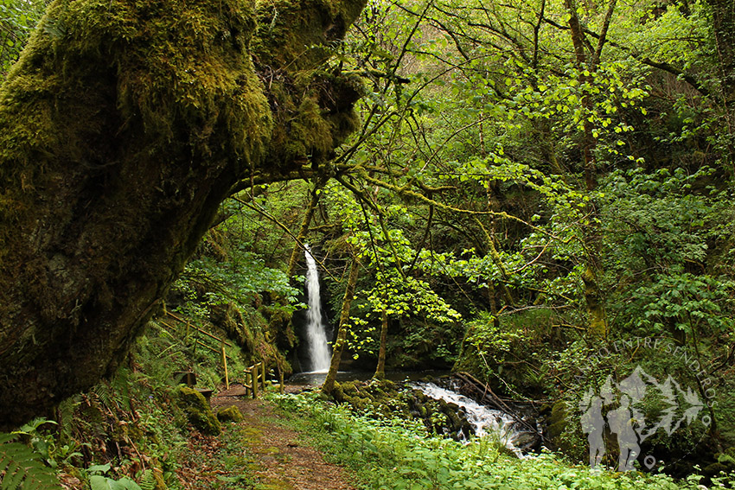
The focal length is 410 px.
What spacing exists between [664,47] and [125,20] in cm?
1240

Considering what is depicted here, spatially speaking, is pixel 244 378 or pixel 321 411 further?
pixel 244 378

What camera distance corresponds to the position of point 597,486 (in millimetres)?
5207

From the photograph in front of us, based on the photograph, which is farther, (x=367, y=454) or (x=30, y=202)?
(x=367, y=454)

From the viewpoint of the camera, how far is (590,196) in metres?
7.18

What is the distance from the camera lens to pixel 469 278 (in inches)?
288

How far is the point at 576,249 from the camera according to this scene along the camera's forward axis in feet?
21.7

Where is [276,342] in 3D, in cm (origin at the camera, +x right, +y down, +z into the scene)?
(-417, 446, 1852)

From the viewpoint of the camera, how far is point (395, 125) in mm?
3617

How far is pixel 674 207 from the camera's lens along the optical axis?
22.8 ft

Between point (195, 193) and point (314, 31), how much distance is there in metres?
1.55

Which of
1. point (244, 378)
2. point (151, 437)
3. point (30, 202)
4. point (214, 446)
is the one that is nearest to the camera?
point (30, 202)

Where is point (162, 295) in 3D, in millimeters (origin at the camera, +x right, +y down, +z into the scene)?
(-1273, 318, 2523)

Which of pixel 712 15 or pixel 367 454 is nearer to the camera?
pixel 367 454

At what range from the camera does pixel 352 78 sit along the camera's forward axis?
2.95m

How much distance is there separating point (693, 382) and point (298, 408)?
25.5 ft

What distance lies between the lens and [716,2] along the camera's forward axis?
27.0ft

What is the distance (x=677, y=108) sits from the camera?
36.4 ft

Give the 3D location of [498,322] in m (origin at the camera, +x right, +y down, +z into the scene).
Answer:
(4.25, 2.53, 13.16)

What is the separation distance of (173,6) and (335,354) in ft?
31.1

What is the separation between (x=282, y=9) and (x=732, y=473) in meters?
8.13

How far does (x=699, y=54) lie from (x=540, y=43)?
425 cm

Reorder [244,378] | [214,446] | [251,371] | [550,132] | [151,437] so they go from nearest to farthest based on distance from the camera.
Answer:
1. [151,437]
2. [214,446]
3. [251,371]
4. [244,378]
5. [550,132]
